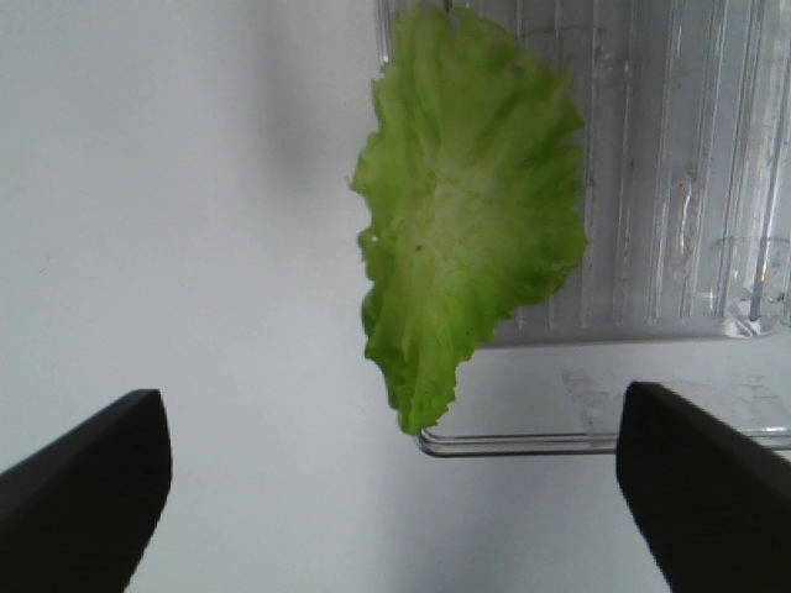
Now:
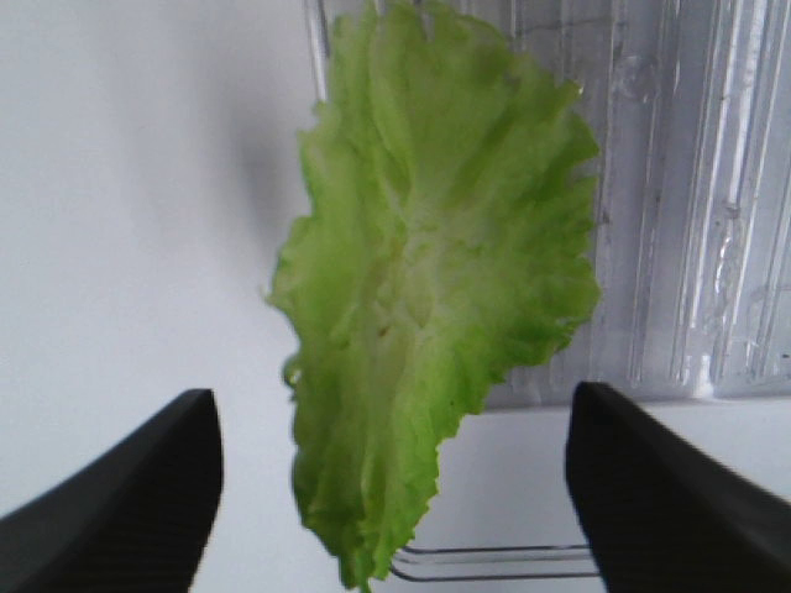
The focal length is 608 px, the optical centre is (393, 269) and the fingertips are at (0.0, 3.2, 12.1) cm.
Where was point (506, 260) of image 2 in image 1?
[512, 212]
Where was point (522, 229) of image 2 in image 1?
[524, 187]
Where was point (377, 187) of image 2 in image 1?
[417, 138]
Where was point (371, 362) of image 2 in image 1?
[410, 265]
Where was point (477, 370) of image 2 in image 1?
[489, 305]
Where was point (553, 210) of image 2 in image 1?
[549, 172]
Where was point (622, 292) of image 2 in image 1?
[606, 243]
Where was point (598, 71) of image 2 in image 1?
[584, 64]
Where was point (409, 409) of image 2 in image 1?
[435, 322]
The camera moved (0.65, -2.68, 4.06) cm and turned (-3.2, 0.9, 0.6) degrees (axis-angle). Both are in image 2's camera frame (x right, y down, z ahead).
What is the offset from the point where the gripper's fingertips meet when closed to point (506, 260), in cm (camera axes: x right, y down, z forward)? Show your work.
In image 1: (512, 212)
Lens distortion: small
With the camera's turn undone = (512, 212) rotated by (3.2, -0.9, -0.6) degrees = (502, 177)
Parallax in y = 177 - 260 = -83 px
Pixels from centre = 177 - 269 = -92 px
Depth = (focal length × move down - pixels from centre × move ahead) / parallax = (608 × (-2.68) - (-92) × 4.06) / (-83) = (-1629.44 - (-373.52)) / (-83) = -1255.92 / (-83) = 15.1 cm
Right of the camera = (x - centre x) × depth / focal length = (506 - 393) × 15.1 / 608 = 2.8 cm
Down from the camera = (y - centre y) × depth / focal length = (260 - 269) × 15.1 / 608 = -0.2 cm
Offset = (right, down, depth) - fingertips = (2.8, -0.2, 15.1) - (0.0, 3.2, 12.1) = (2.8, -3.4, 3.0) cm
Between the fingers? no
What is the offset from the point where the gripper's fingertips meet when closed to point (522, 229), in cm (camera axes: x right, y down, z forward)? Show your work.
In image 1: (524, 187)
Lens distortion: small
With the camera's turn undone = (524, 187) rotated by (3.2, -0.9, -0.6) degrees = (514, 151)
Parallax in y = 151 - 229 = -78 px
Pixels from centre = 151 - 269 = -118 px
Depth = (focal length × move down - pixels from centre × move ahead) / parallax = (608 × (-2.68) - (-118) × 4.06) / (-78) = (-1629.44 - (-479.08)) / (-78) = -1150.36 / (-78) = 14.7 cm
Right of the camera = (x - centre x) × depth / focal length = (522 - 393) × 14.7 / 608 = 3.1 cm
Down from the camera = (y - centre y) × depth / focal length = (229 - 269) × 14.7 / 608 = -1.0 cm
Offset = (right, down, depth) - fingertips = (3.1, -1.0, 14.7) - (0.0, 3.2, 12.1) = (3.1, -4.2, 2.6) cm
Between the fingers? no
